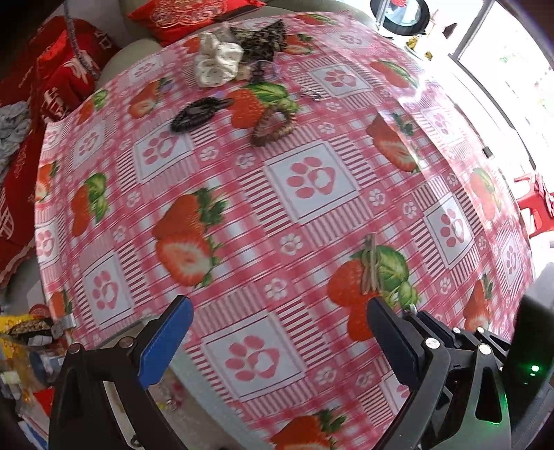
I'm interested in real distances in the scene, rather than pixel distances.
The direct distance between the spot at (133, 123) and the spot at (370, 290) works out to 35.6 centimetres.
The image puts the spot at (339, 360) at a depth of 16.3 centimetres.
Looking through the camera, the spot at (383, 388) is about 15.6 centimetres away.
